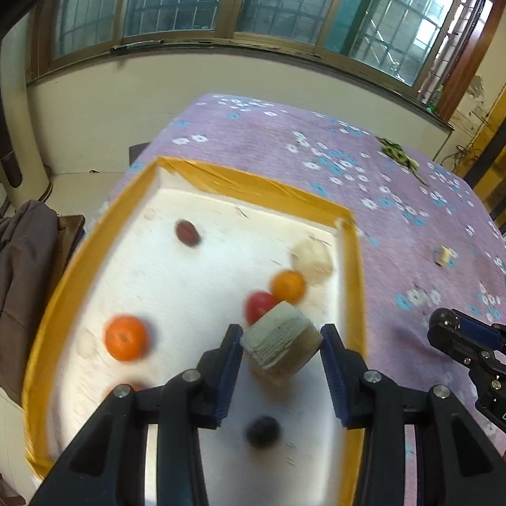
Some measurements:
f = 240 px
Question: Suppose an object were set at the exact midpoint of the beige chunk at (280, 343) and the dark reddish fruit at (187, 234). Would it show up left of the beige chunk in the image?
Answer: Yes

Question: Assuming the dark reddish fruit at (187, 234) and the beige chunk were identical in real size, which would cover more pixels, the beige chunk or the dark reddish fruit at (187, 234)?
Answer: The beige chunk

Question: Numbering the items starting from the image's left edge, which gets number 1, the beige chunk or the dark reddish fruit at (187, 234)?
Answer: The dark reddish fruit

Question: In a depth map from this camera where larger values mean farther, would the dark reddish fruit at (187, 234) have a larger value than the beige chunk?
Answer: Yes

Question: In pixel coordinates where y counts downward from the top row, which of the beige chunk or the dark reddish fruit at (187, 234) has the larger y value?
Answer: The beige chunk

Question: If you slide a card upward over the picture from the bottom, which of the beige chunk or the dark reddish fruit at (187, 234) disappears later?
Answer: The dark reddish fruit

